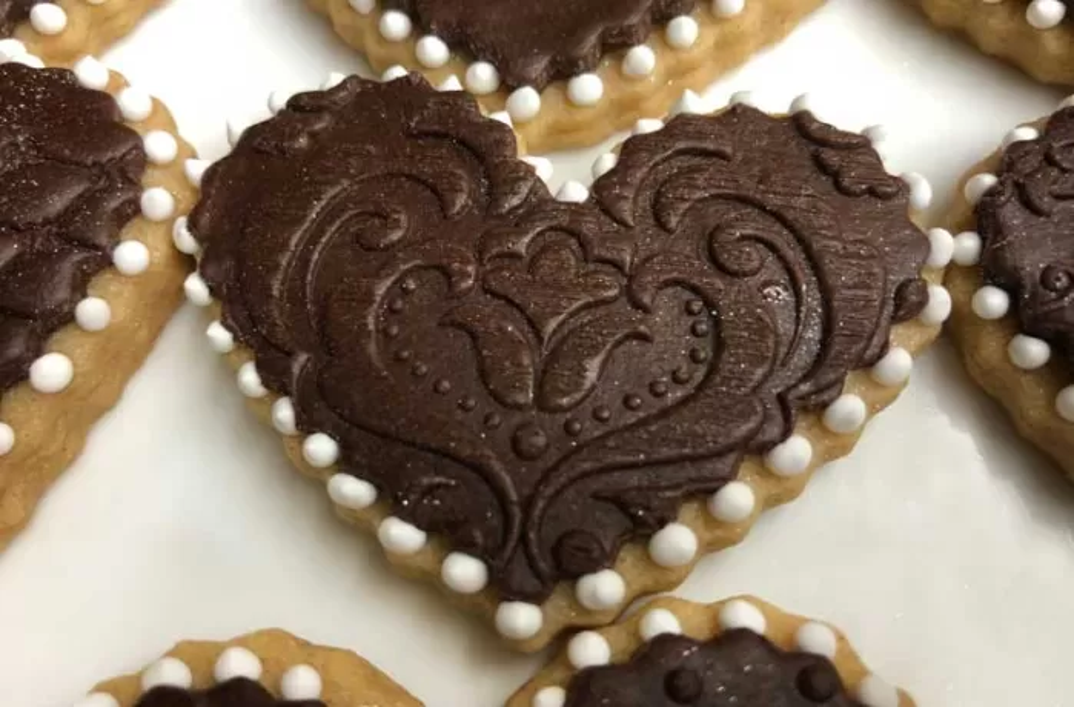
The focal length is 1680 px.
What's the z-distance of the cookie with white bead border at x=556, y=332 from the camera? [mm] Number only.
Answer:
165
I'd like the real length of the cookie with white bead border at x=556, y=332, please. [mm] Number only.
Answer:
73
